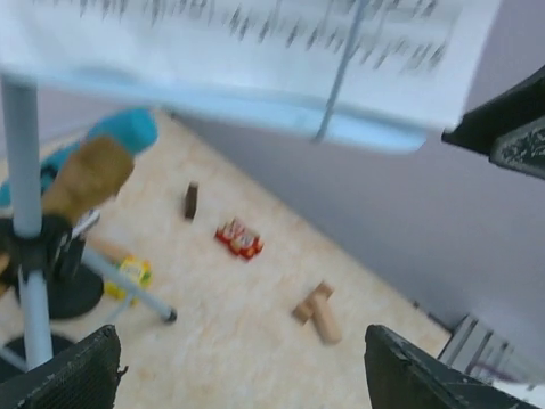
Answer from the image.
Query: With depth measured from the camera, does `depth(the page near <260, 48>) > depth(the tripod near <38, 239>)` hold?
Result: No.
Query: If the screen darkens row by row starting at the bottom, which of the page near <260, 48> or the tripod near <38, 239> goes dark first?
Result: The tripod.
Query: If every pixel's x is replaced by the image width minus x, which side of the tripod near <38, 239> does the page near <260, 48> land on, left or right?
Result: Left.
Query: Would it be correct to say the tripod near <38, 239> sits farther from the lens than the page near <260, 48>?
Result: Yes.
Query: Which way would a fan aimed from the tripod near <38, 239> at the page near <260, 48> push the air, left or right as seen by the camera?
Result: Right.
